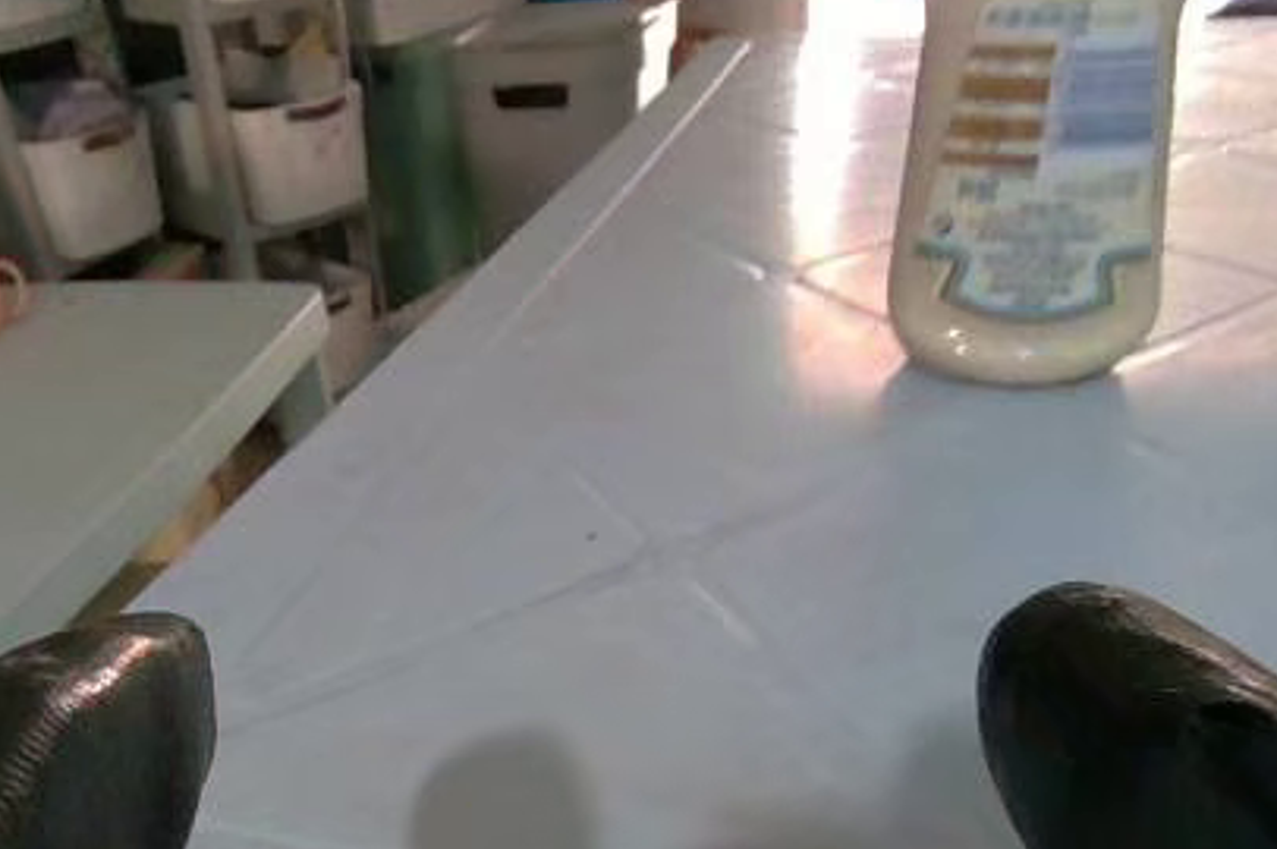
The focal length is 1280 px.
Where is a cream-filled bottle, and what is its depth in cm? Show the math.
Pixel: (1048, 117)
Edge pixels: (913, 98), (1170, 127)
Apparent size = sqrt((1170 - 913)**2 + (127 - 98)**2) = 259 px
Actual size ~ 5.4 cm
Distance from the camera = focal length * actual size / apparent size = 1280 * 5.4 / 259 = 26.7 cm
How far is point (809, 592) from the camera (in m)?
0.24
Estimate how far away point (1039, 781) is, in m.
0.09
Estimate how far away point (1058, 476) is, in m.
0.27
